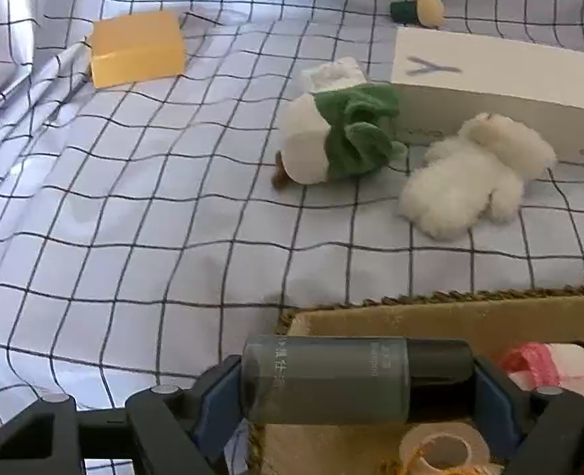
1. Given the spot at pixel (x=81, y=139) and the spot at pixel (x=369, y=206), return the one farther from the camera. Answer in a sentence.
The spot at pixel (x=81, y=139) lies farther out.
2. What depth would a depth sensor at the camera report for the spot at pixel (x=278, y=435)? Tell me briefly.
Estimated at 7 inches.
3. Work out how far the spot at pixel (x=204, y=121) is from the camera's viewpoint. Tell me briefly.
Somewhere near 14 inches.
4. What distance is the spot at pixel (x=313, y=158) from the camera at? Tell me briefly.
Depth: 11 inches.
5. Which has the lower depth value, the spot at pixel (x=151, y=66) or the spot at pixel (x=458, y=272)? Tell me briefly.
The spot at pixel (x=458, y=272), by the look of it.
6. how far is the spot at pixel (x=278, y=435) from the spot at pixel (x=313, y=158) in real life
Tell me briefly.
Best guess: 6 inches.
